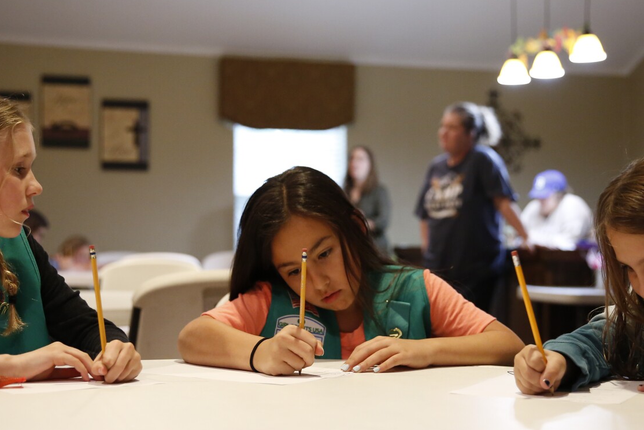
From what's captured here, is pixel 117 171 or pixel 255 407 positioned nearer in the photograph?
pixel 255 407

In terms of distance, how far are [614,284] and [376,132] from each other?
289 inches

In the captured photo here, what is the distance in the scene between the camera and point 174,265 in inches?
137

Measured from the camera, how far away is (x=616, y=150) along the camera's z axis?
9.20m

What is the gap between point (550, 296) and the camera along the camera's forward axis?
391 centimetres

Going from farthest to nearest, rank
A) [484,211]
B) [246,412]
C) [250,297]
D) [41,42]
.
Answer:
[41,42], [484,211], [250,297], [246,412]

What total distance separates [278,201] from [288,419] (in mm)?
768

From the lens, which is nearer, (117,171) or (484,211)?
(484,211)

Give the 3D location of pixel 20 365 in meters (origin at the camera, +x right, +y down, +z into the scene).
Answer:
(-0.45, 0.22, 1.27)

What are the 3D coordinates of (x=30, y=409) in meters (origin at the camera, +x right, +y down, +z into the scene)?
(-0.36, 0.24, 1.05)

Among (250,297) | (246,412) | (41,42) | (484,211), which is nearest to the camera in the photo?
(246,412)

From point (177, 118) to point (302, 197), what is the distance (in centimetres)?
673

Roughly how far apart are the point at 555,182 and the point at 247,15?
3246 mm

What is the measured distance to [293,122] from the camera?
844 cm

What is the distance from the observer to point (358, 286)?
1696 millimetres

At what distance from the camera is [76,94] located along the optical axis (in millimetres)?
7984

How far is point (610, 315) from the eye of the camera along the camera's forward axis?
1.43 meters

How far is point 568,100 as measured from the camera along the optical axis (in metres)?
9.20

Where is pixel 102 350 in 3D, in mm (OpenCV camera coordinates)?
(-361, 222, 1402)

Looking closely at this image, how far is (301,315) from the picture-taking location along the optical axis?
53.2 inches

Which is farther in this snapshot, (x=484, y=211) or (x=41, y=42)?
(x=41, y=42)

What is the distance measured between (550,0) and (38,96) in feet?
15.8

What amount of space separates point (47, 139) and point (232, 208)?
5.95ft
